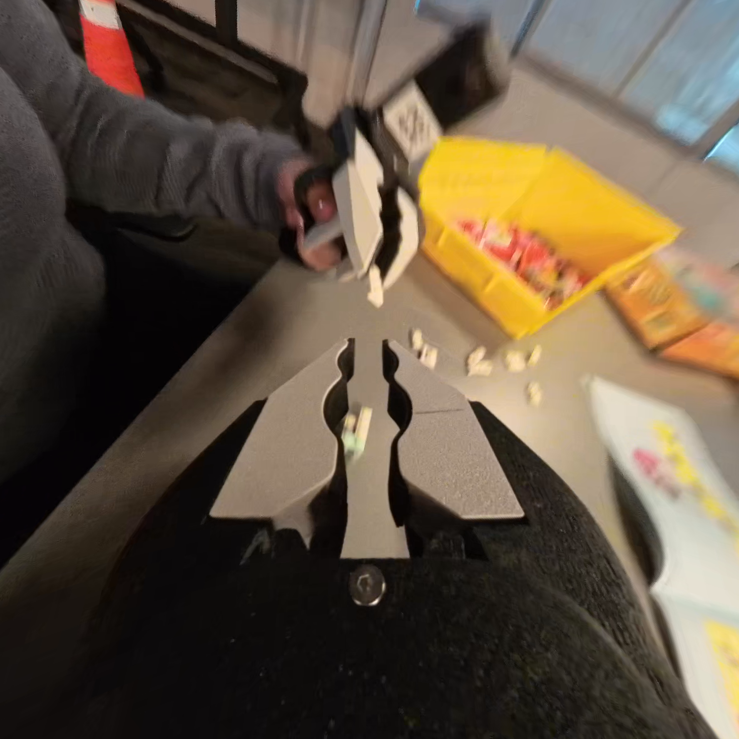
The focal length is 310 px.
The z-distance from the camera to the point at x=552, y=288 is 410 millimetres.
In terms of distance to the camera, between the point at x=468, y=508 and the point at x=71, y=550 the larger belongs to the point at x=71, y=550.
The distance between the lens and the point at x=59, y=430 is 231 millimetres.
The point at x=164, y=599 lies at a distance from the point at x=468, y=508 of about 58 millimetres.
The point at x=71, y=550 and the point at x=59, y=430 are 139 millimetres apart.
